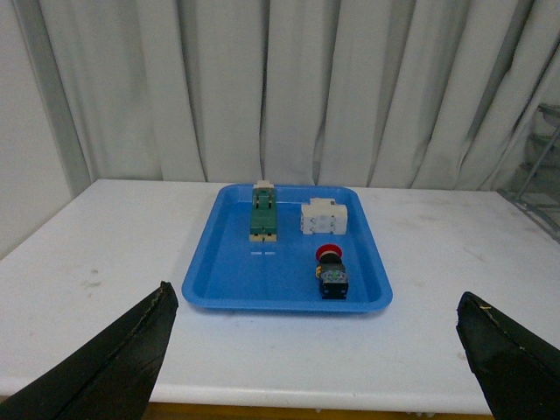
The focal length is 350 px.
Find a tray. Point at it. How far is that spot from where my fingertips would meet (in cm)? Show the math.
Where the fingertips would meet: pixel (310, 288), depth ≈ 10.2 cm
Tray: pixel (255, 272), depth ≈ 50.8 cm
Ahead = object depth − fingertip depth = 50.8 − 10.2 = 40.6 cm
Right of the fingertips ≈ -4.5 cm
Down from the fingertips ≈ 6.2 cm
Straight-line distance = √(ahead² + right² + down²) = √(40.6² + (-4.5)² + 6.2²) = 41.3 cm
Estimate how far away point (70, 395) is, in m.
0.061
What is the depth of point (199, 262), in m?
0.473
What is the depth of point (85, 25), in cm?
59.6
